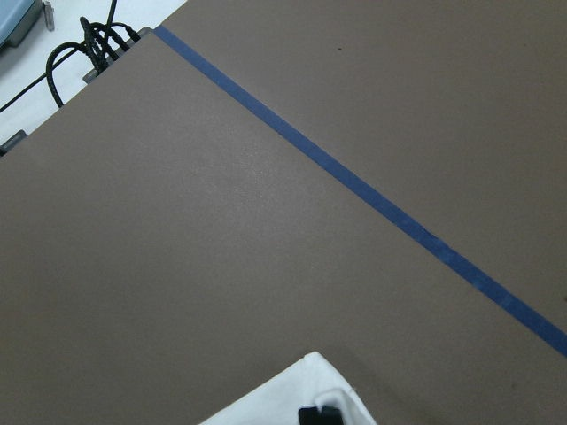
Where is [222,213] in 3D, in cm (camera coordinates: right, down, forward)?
(-4.0, 0.2, 26.6)

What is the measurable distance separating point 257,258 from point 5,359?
0.544ft

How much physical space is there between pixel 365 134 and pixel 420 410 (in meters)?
0.167

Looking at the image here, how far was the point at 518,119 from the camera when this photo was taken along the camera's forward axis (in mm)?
261

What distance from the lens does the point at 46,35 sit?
0.503 meters

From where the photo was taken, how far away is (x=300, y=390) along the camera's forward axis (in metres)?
0.217

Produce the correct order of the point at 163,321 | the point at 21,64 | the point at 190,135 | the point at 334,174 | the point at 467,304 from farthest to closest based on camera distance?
the point at 21,64, the point at 190,135, the point at 334,174, the point at 163,321, the point at 467,304

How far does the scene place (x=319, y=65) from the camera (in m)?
0.299

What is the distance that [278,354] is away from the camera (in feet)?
0.747

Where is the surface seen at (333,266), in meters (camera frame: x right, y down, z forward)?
(0.029, 0.032, 0.242)

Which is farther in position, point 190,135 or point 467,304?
point 190,135

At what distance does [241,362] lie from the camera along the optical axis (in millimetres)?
229

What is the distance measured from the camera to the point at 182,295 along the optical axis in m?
0.249

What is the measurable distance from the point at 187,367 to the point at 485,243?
0.184 m

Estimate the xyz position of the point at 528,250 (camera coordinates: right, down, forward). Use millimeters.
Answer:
(137, 22, 230)

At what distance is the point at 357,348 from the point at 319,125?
0.146m

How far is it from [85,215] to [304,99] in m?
0.171

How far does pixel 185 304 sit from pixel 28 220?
0.134 m

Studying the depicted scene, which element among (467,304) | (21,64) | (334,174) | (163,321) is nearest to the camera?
(467,304)

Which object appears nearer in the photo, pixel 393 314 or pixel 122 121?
pixel 393 314

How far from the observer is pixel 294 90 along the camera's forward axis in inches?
11.59

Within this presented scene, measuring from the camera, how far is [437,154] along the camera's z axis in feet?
0.853
